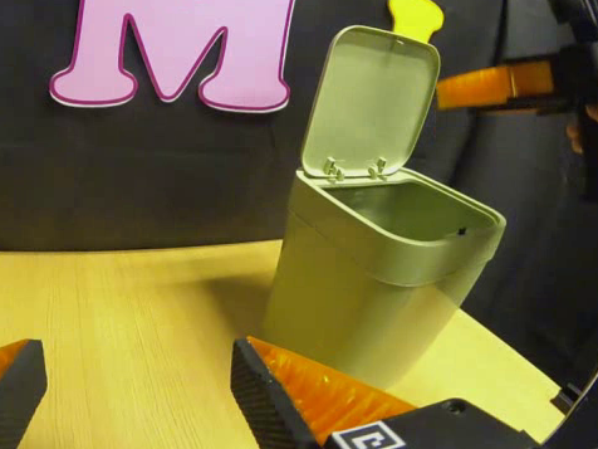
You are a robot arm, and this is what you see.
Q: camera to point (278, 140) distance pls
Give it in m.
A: I'd estimate 0.617 metres.
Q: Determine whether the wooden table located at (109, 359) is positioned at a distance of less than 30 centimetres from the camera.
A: no
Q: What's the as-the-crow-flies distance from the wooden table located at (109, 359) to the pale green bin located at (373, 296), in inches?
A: ~12.6 inches
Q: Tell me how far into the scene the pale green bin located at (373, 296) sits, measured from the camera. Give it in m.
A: Somewhere near 0.359 metres.
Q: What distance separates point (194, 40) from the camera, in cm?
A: Close to 45.2 centimetres.
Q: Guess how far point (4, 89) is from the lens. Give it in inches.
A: The depth is 13.8 inches.
